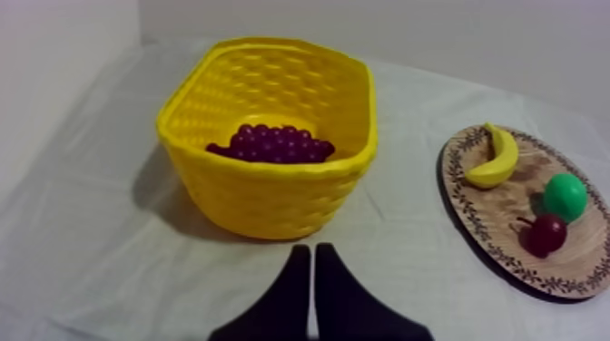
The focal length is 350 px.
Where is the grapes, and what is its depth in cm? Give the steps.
Location: (270, 143)
Opposite edges: (230, 142), (333, 146)
Size in the image = √((333 - 230)² + (146 - 142)²) = 103 px
Real size ≈ 11.9 cm
Depth = focal length · real size / size in the image = 350 · 11.9 / 103 = 40.4 cm
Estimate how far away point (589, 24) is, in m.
0.516
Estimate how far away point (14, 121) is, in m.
0.341
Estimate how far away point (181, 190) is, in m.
0.373
